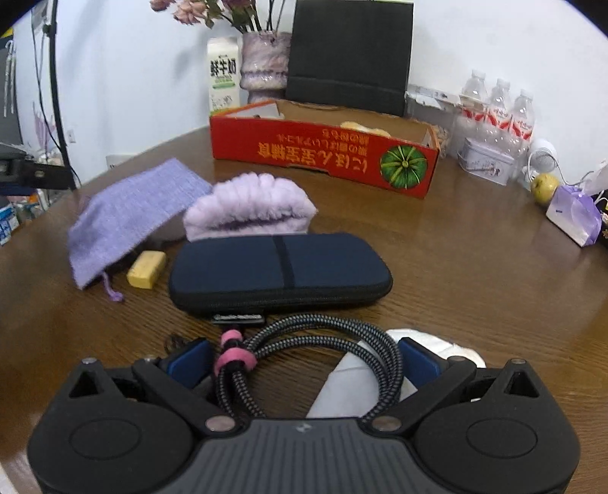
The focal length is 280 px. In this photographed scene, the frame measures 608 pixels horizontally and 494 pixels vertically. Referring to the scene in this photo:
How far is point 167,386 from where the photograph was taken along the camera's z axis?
0.225ft

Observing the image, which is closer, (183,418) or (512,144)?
(183,418)

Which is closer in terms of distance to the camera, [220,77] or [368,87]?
[368,87]

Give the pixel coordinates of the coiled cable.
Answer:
(323,342)

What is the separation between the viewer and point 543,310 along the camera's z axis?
192 millimetres

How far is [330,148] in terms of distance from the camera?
0.331 meters

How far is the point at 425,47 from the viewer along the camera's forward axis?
1.414 ft

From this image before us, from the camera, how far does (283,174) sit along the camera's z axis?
0.355 meters

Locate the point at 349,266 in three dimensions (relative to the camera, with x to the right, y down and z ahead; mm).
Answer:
(28, -5, 179)

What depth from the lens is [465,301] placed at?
19.8cm

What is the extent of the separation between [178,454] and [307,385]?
105mm

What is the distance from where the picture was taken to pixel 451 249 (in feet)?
0.822

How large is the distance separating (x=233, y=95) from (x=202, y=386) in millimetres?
632

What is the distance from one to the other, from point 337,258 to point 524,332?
166 mm

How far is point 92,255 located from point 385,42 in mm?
566

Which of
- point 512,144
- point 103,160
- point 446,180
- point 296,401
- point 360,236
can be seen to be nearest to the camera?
point 296,401

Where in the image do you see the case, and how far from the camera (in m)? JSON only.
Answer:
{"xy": [281, 272], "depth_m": 0.168}

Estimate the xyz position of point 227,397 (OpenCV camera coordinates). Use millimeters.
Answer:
(-32, 51, 107)

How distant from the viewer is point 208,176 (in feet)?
1.143
